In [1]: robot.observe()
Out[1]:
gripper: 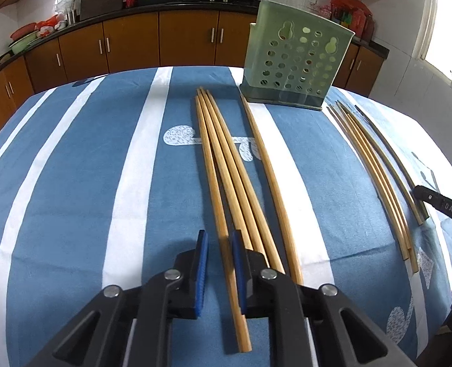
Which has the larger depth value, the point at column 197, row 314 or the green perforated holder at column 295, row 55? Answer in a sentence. Of the pair the point at column 197, row 314 and the green perforated holder at column 295, row 55, the one farther out is the green perforated holder at column 295, row 55.
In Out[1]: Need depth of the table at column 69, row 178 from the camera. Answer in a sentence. The distance from the camera to the table at column 69, row 178 is 0.142m.
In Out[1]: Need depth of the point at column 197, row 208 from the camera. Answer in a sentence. The point at column 197, row 208 sits 0.143m from the camera.
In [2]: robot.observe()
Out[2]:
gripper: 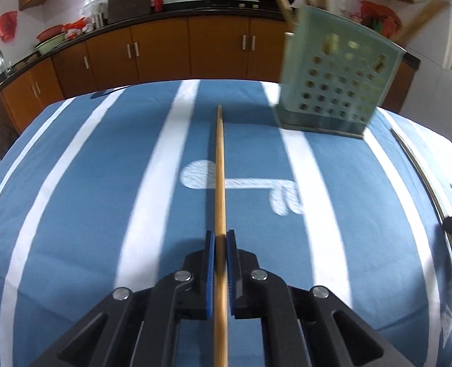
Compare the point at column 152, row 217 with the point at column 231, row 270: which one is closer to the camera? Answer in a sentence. Of the two, the point at column 152, row 217 and the point at column 231, row 270, the one nearest the camera is the point at column 231, row 270.
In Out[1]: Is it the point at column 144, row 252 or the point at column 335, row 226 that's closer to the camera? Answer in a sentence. Looking at the point at column 144, row 252 and the point at column 335, row 226, what sits nearer the lens is the point at column 144, row 252.
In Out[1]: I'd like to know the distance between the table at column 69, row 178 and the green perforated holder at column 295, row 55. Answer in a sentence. Measured point to point, the table at column 69, row 178 and the green perforated holder at column 295, row 55 are 0.286m apart.
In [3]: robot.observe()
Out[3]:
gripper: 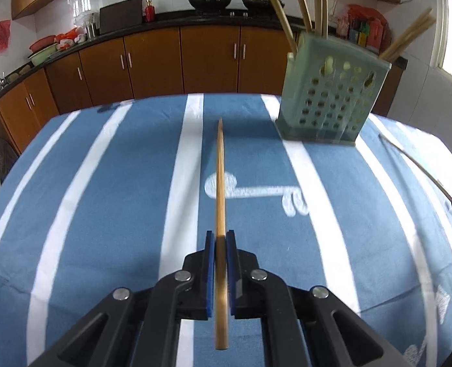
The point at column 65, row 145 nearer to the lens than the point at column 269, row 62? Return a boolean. true
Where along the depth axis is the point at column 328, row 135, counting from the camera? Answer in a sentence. The estimated depth of the point at column 328, row 135 from the camera is 0.244m.
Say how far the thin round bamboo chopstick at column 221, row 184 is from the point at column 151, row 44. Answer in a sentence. The actual distance between the thin round bamboo chopstick at column 221, row 184 and the point at column 151, row 44 is close to 1.293m.
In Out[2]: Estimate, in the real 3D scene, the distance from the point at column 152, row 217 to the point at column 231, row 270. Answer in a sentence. The direct distance between the point at column 152, row 217 and the point at column 231, row 270 works out to 0.082m.
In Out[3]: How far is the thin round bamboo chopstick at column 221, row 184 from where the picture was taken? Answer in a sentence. The photo places the thin round bamboo chopstick at column 221, row 184 at a depth of 0.166m.
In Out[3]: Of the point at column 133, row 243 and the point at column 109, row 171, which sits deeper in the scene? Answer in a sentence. Measured from the camera, the farther of the point at column 133, row 243 and the point at column 109, row 171 is the point at column 109, row 171.
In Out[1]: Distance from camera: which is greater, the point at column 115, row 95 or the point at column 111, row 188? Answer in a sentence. From the camera's viewpoint, the farther of the point at column 115, row 95 and the point at column 111, row 188 is the point at column 115, row 95.
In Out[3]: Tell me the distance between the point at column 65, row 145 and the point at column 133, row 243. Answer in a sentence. The actual distance between the point at column 65, row 145 and the point at column 133, row 243 is close to 0.225m.
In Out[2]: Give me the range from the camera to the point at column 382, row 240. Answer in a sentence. In camera coordinates, the point at column 382, row 240 has a depth of 0.128m.
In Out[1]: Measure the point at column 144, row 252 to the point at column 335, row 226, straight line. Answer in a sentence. The point at column 144, row 252 and the point at column 335, row 226 are 0.148m apart.
